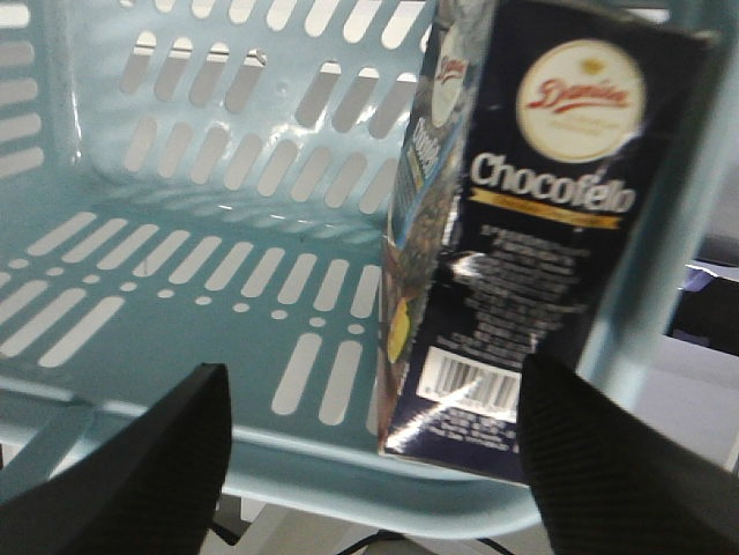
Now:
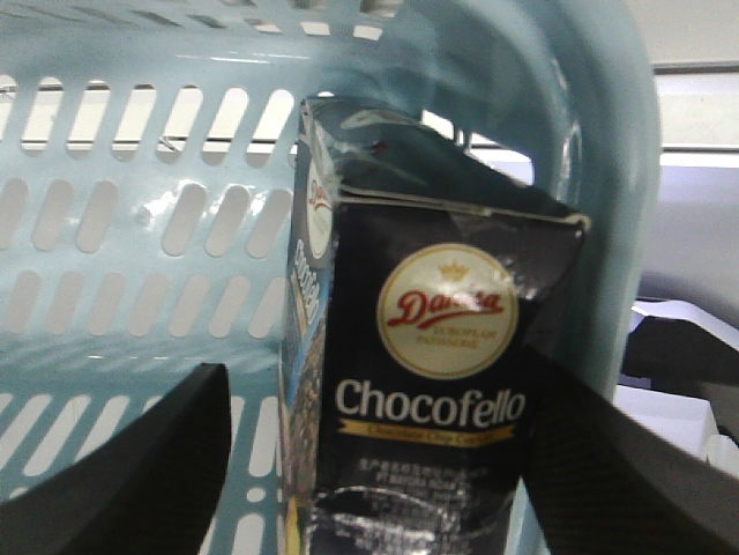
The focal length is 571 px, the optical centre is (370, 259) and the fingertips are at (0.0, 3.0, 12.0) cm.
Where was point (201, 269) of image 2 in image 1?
[326, 142]
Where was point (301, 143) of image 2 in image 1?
[436, 26]
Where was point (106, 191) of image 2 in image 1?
[256, 57]
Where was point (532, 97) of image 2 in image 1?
out of view
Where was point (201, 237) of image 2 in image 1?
[330, 112]
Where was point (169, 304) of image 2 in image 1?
[294, 170]
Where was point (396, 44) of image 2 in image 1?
out of view
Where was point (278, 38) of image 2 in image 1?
out of view
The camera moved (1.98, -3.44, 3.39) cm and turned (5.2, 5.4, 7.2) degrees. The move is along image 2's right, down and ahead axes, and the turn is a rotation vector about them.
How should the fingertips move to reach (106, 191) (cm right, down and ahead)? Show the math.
Match in image 1: (256, 57)
Lens distortion: small
Corrected for the turn = (256, 57) rotated by (-5.2, -5.4, -7.2) degrees = (181, 128)
Shift in x = 181 - 106 = 75 px
Pixels from centre = 181 - 370 = -189 px
Depth = (focal length · move right - pixels from centre · move ahead) / shift = (571 · 1.98 - (-189) · 3.39) / 75 = (1130.58 - (-640.71)) / 75 = 1771.29 / 75 = 23.6 cm
Right of the camera = (x - centre x) · depth / focal length = (106 - 370) · 23.6 / 571 = -10.9 cm
Down from the camera = (y - centre y) · depth / focal length = (191 - 259) · 23.6 / 571 = -2.8 cm
Offset = (right, down, depth) - fingertips = (-10.9, -2.8, 23.6) - (0.0, 3.0, 12.0) = (-10.9, -5.8, 11.6) cm
Would closing now pinch that exact spot? no
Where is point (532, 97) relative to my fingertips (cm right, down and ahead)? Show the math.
Match in image 1: out of view, so can't triangulate
Depth by eye ≈ 12.5 cm
Right of the camera = (x - centre x) · depth / focal length = (532 - 370) · 12.5 / 571 = 3.5 cm
Down from the camera = (y - centre y) · depth / focal length = (97 - 259) · 12.5 / 571 = -3.5 cm
Offset = (right, down, depth) - fingertips = (3.5, -3.5, 12.5) - (0.0, 3.0, 12.0) = (3.5, -6.5, 0.5) cm
Would closing now pinch that exact spot? no
